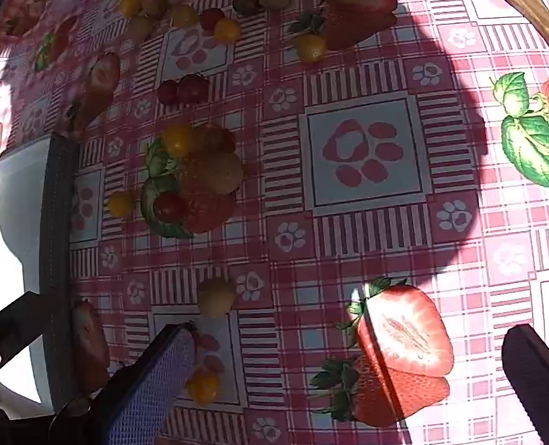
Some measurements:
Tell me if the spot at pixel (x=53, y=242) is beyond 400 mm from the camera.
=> No
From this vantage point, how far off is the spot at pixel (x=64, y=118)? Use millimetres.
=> 340 mm
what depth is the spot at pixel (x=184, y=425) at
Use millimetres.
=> 232 mm
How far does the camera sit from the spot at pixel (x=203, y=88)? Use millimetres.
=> 258 mm
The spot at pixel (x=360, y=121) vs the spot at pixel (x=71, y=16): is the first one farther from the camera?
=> No
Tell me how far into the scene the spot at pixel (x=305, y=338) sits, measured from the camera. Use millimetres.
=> 210 mm
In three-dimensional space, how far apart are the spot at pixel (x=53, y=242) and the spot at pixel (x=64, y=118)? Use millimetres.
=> 143 mm
